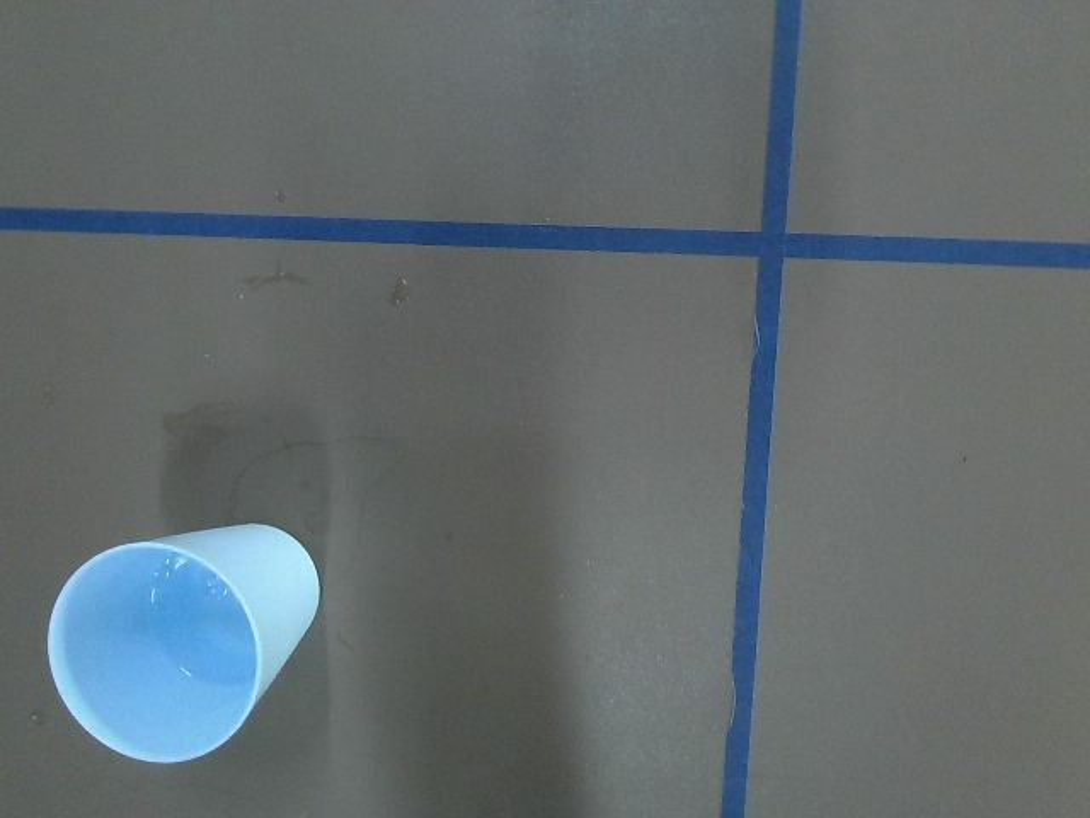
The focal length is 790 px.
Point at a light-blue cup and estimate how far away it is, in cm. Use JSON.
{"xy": [172, 629], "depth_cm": 32.5}
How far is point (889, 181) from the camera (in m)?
0.318
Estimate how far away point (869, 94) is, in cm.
31.6
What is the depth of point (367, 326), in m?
0.339
